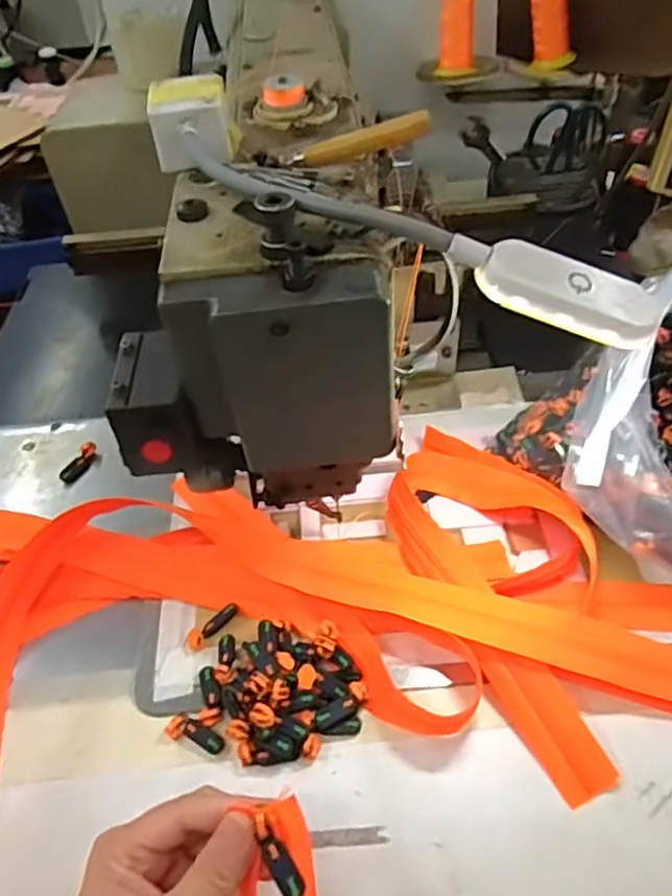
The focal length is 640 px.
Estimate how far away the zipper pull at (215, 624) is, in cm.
42.4
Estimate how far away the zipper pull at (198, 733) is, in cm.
37.8
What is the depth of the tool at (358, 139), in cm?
33.8
